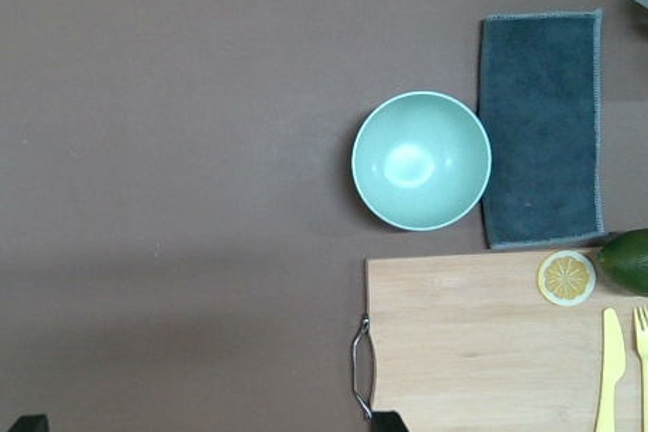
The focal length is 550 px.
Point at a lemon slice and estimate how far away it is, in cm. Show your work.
Position in the image: (568, 277)
Opposite edges: (546, 298), (587, 257)
Size in pixels = √((587 − 546)² + (298 − 257)²) = 58 px
True size ≈ 5.9 cm
Depth = focal length × true size ÷ size in pixels = 550 × 5.9 ÷ 58 = 55.9 cm
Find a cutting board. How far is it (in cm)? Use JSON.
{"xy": [489, 367], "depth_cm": 57.5}
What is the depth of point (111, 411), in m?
0.604
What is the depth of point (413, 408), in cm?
58.1
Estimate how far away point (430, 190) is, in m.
0.561
